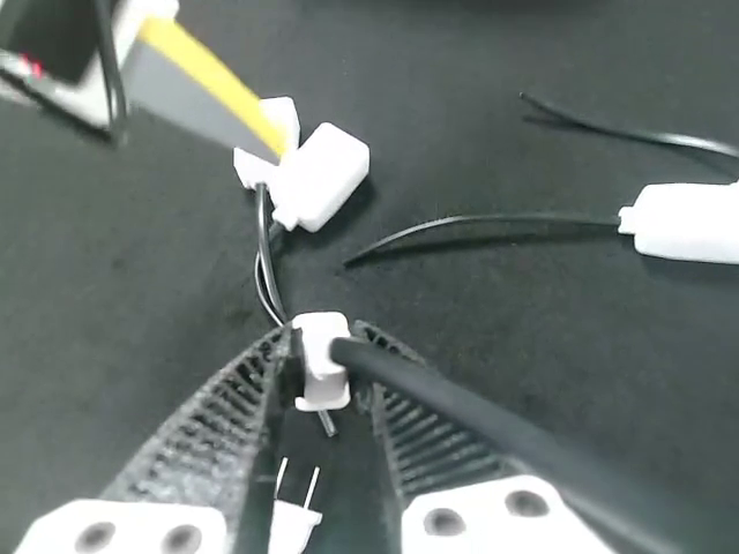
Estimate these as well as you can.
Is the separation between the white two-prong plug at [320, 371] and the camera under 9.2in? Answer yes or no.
yes
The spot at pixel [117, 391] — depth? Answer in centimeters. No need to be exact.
~23cm
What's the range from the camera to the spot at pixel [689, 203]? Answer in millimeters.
~223mm
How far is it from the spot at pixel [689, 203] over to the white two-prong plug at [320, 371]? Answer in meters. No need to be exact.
~0.19m
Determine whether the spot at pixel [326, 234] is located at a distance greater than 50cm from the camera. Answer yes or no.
no
